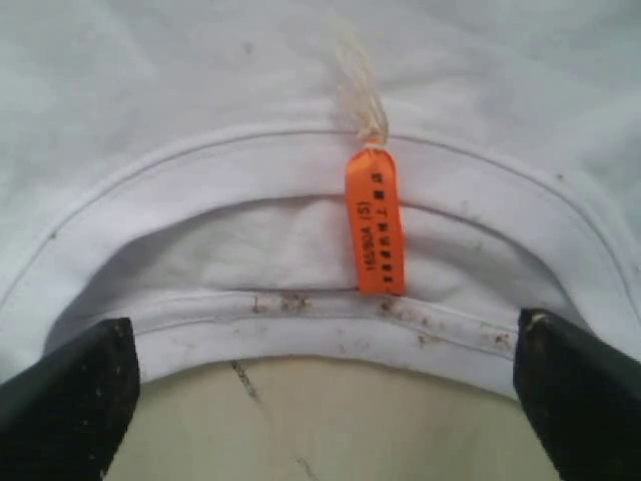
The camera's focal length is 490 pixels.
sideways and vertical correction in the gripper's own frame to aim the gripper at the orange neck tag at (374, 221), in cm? 1.4 cm right / 2.4 cm up.
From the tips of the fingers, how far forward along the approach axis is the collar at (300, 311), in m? About 0.035 m.
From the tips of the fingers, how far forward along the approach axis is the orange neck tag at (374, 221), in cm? About 2.5 cm.
